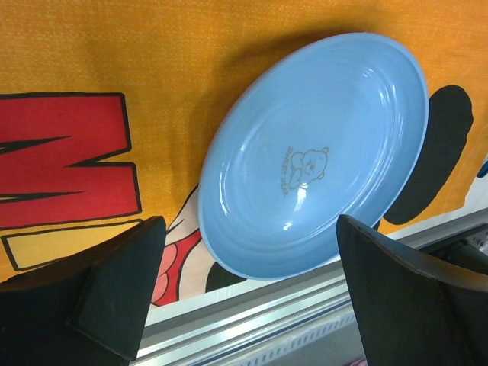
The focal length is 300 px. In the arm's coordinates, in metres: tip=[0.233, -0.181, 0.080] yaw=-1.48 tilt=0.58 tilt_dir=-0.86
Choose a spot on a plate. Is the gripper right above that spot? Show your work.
Plate: at (319, 142)
Where the gripper would land: (214, 179)
Gap right in the picture ~ 0.091 m
Gap up in the picture ~ 0.001 m
Picture right, in the arm's axes = (cos(yaw), sin(yaw)) = (cos(-1.48), sin(-1.48)) = (0.091, -0.996)
Picture up, in the arm's axes = (-sin(yaw), cos(yaw)) = (0.996, 0.091)
Move = gap right * picture right + gap up * picture up = 0.091 * (0.091, -0.996) + 0.001 * (0.996, 0.091) = (0.009, -0.091) m
Target = tip + move = (0.233, -0.181) + (0.009, -0.091) = (0.242, -0.272) m
Length of the move = sqrt(0.009**2 + (-0.091)**2) = 0.091 m
Lined up (within 0.02 m)? 0.091 >= 0.02, so no
